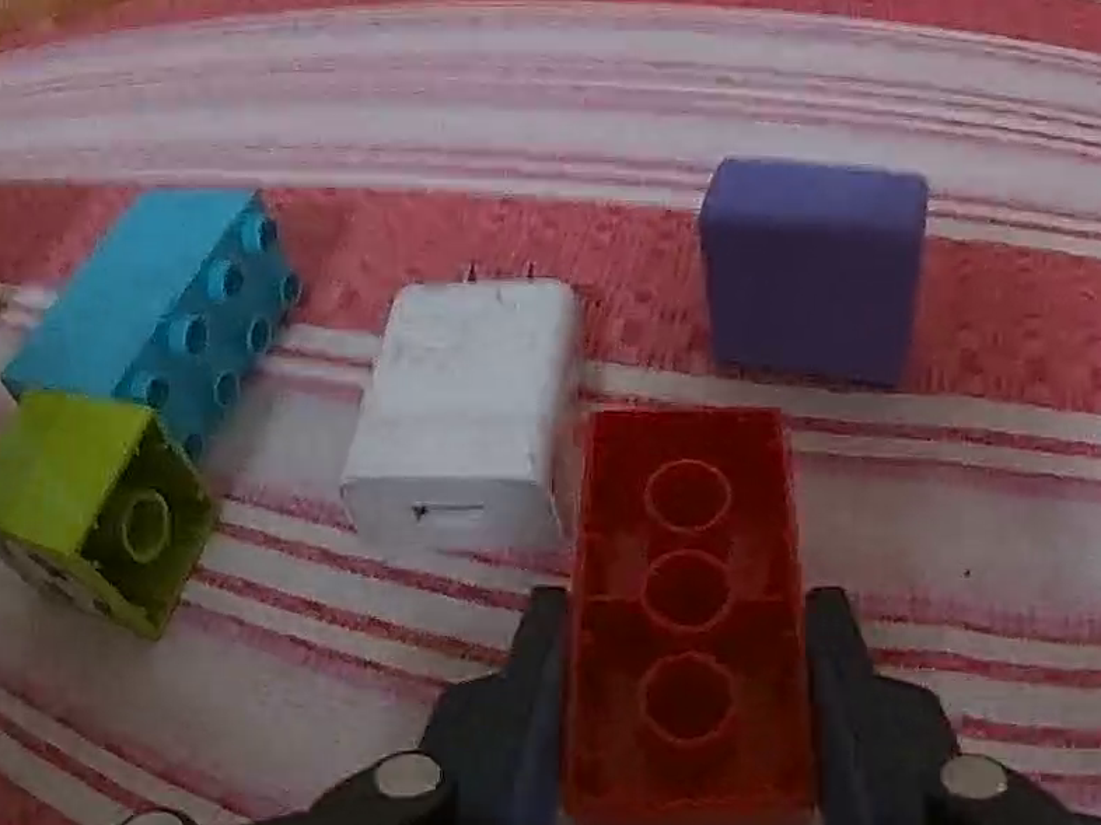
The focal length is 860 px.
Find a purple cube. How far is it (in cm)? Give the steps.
Pixel: (807, 251)
Edges: (704, 258), (916, 282)
Span in pixels = sqrt((916 - 704)^2 + (282 - 258)^2) = 213 px
Actual span ≈ 3.8 cm
Depth = focal length * actual span / span in pixels = 860 * 3.8 / 213 = 15.3 cm
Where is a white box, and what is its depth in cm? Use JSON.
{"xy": [464, 415], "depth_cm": 14.1}
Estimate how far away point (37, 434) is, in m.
0.128
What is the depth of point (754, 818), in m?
0.101
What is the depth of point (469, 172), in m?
0.222
